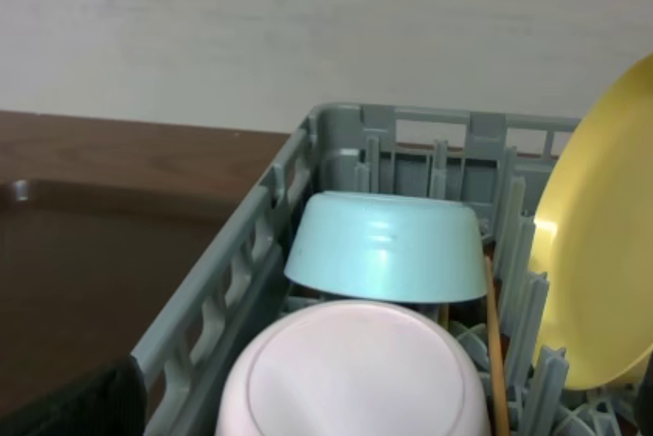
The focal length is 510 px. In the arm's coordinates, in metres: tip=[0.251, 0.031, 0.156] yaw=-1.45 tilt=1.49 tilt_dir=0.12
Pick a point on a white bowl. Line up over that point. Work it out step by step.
White bowl: at (355, 402)
Where the gripper would land: below the image
Gap right in the image ~ -0.010 m
Gap up in the image ~ 0.058 m
Image right, in the arm's axes = (cos(yaw), sin(yaw)) = (cos(-1.45), sin(-1.45)) = (0.121, -0.993)
Image up, in the arm's axes = (-sin(yaw), cos(yaw)) = (0.993, 0.121)
Move = gap right * image right + gap up * image up = -0.010 * (0.121, -0.993) + 0.058 * (0.993, 0.121) = (0.056, 0.017) m
New position = tip + move = (0.251, 0.031) + (0.056, 0.017) = (0.307, 0.048) m
Length of the move = sqrt(0.056**2 + 0.017**2) = 0.059 m
Lined up to begin with (within 0.02 m)? 0.059 >= 0.02, so no
